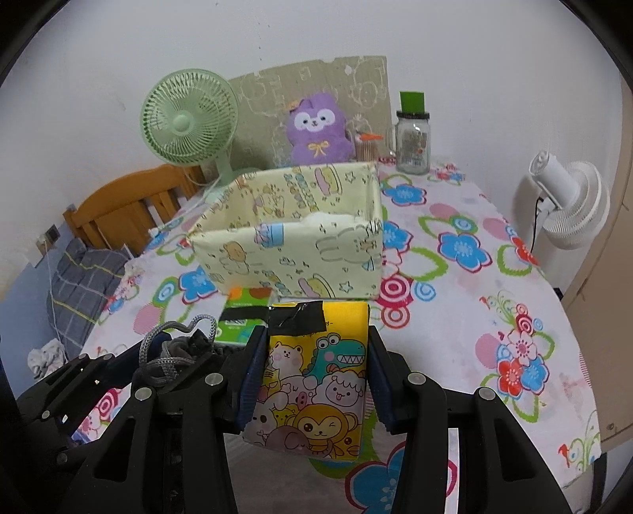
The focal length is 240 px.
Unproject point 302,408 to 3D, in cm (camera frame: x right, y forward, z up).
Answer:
(-0.5, 9.0, -5.7)

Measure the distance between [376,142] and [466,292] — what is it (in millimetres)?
402

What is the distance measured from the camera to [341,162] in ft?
1.59

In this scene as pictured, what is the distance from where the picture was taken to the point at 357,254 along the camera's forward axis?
209mm

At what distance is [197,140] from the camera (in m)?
0.38

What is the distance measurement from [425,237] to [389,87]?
0.42 metres

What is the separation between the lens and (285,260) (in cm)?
22.5

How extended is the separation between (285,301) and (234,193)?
0.542 feet

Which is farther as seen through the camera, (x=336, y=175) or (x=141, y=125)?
(x=141, y=125)

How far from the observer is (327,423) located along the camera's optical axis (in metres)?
0.09

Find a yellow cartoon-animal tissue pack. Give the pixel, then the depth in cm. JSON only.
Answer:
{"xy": [313, 380], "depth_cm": 9.6}

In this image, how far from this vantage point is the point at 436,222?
1.106 ft

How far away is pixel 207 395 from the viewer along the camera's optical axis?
0.215 feet

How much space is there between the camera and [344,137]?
48.0cm

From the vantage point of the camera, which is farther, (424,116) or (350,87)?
(350,87)

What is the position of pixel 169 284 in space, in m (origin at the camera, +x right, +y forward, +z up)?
(-0.227, 0.332, -0.021)

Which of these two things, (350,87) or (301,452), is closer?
(301,452)

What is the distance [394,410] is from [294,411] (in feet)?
0.14
